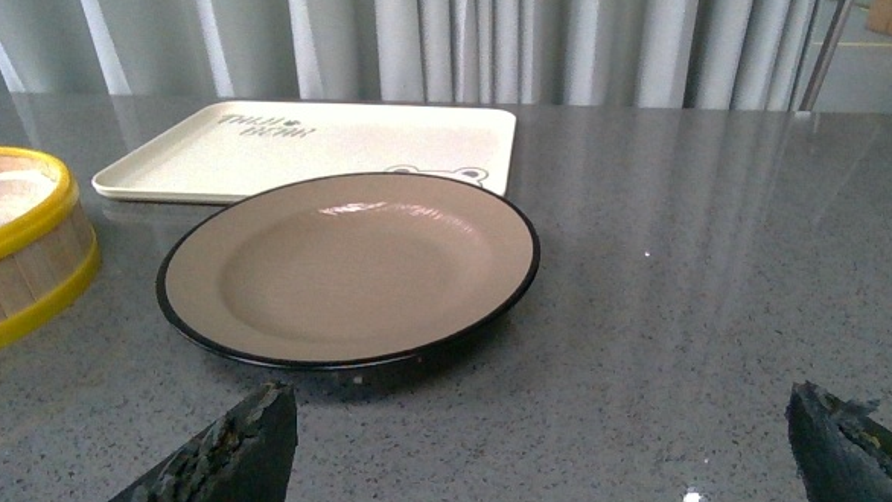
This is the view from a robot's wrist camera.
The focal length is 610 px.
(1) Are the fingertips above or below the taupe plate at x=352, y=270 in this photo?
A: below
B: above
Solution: A
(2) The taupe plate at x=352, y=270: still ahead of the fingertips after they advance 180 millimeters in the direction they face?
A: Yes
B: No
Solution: A
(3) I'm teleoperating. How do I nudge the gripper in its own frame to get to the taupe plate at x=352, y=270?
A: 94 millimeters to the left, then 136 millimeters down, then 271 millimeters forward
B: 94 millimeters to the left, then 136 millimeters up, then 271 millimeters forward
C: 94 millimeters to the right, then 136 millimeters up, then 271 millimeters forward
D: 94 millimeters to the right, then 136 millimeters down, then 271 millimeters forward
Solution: A
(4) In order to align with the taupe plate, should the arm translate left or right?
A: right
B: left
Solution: B
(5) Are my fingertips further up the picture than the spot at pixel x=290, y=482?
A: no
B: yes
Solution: B
